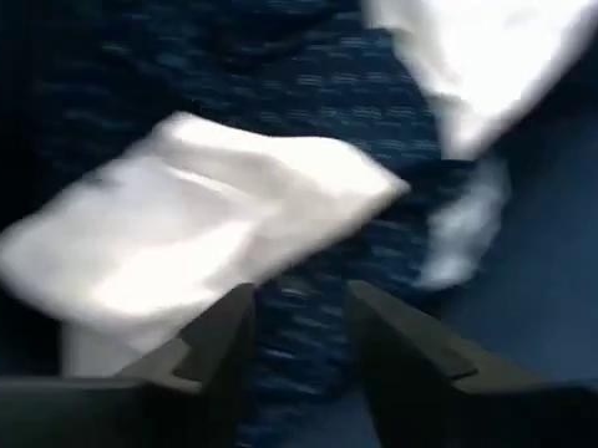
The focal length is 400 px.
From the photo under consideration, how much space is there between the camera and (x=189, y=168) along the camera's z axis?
187 mm

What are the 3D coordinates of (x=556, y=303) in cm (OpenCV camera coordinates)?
(11.7, 3.6, 19.3)

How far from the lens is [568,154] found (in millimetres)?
245

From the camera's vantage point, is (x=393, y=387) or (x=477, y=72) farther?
(x=477, y=72)

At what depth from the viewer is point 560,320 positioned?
0.187 m

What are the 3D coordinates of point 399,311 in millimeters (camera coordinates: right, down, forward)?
(20, 18, 84)

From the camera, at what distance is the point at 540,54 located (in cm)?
20.4

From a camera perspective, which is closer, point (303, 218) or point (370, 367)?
point (370, 367)

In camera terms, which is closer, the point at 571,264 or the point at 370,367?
the point at 370,367

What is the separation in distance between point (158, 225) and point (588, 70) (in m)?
0.267

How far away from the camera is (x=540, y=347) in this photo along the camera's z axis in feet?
0.599

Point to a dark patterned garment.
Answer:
(274, 112)

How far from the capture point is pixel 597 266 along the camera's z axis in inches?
7.69

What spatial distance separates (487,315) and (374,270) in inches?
2.28

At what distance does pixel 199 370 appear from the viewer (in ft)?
0.195

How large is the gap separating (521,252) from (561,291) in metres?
0.030

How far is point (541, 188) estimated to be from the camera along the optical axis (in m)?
0.239

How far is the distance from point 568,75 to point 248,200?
0.715 ft
